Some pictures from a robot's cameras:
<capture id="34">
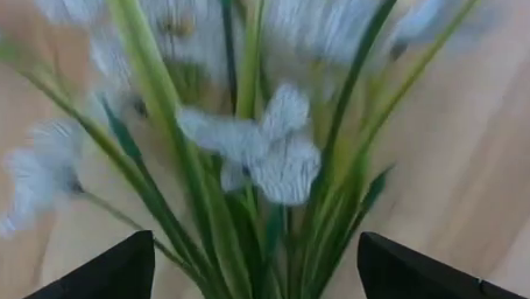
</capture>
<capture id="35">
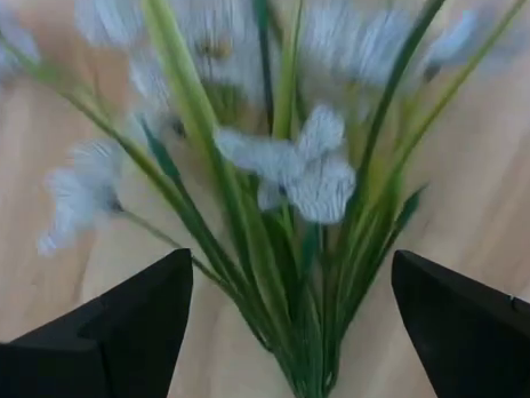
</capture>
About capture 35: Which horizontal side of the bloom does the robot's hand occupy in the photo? right
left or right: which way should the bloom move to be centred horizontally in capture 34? right
